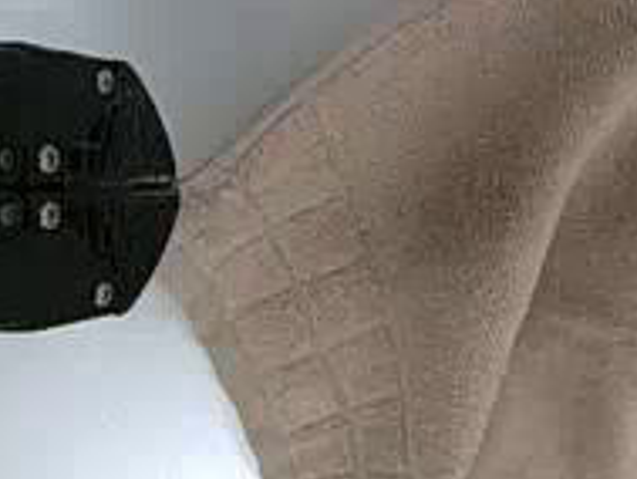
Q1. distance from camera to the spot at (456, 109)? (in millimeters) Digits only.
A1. 235

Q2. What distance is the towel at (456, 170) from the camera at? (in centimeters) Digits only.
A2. 24.2

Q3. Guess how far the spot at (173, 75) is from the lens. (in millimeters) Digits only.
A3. 254

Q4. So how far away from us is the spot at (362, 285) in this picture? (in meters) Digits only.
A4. 0.263

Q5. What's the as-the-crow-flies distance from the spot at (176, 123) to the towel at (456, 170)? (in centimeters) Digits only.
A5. 9.8

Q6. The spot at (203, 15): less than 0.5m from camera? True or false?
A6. true

